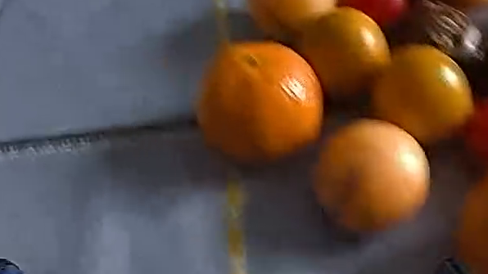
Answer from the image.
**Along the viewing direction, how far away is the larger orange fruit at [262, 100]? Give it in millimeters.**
Its depth is about 177 millimeters.

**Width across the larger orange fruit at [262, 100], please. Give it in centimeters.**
Around 4.6 centimeters, I'd say.

